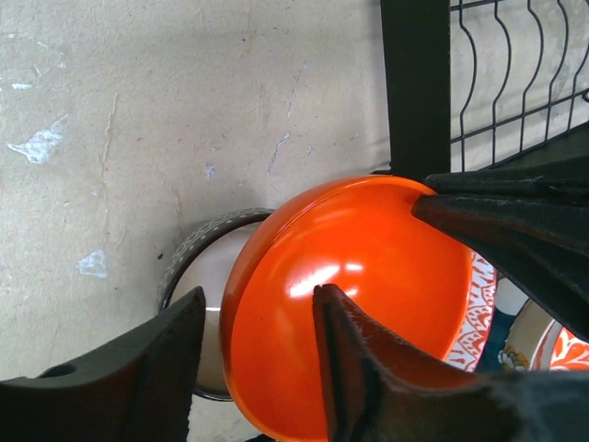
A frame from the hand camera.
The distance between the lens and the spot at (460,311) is 179 millimeters.
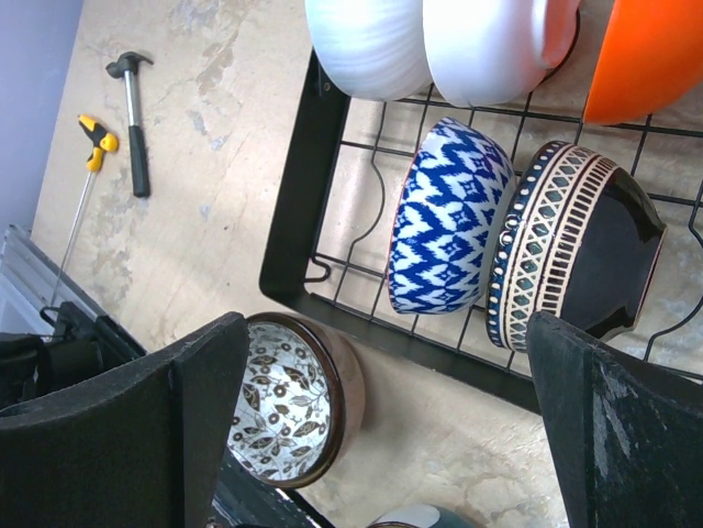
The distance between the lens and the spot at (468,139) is 240 millimeters.
